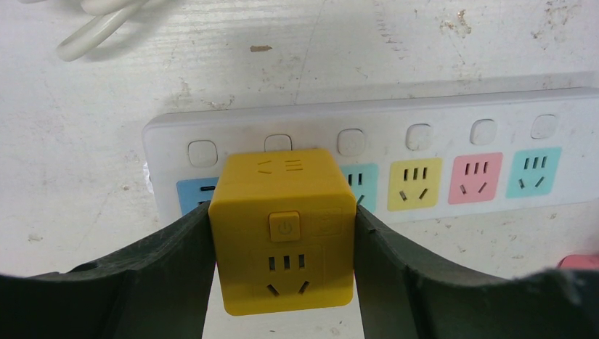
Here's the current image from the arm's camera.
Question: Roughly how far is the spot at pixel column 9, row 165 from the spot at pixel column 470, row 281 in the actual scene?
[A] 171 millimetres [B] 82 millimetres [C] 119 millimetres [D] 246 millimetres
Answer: [D] 246 millimetres

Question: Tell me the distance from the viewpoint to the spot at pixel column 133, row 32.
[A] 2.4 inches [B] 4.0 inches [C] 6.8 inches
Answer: [C] 6.8 inches

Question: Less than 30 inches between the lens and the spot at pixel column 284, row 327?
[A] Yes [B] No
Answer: [A] Yes

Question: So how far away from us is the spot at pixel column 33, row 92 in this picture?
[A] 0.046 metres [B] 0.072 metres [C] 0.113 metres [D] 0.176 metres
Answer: [D] 0.176 metres

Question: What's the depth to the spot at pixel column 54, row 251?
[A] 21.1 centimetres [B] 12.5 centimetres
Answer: [A] 21.1 centimetres

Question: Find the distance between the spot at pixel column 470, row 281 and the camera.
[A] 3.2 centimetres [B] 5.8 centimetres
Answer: [B] 5.8 centimetres

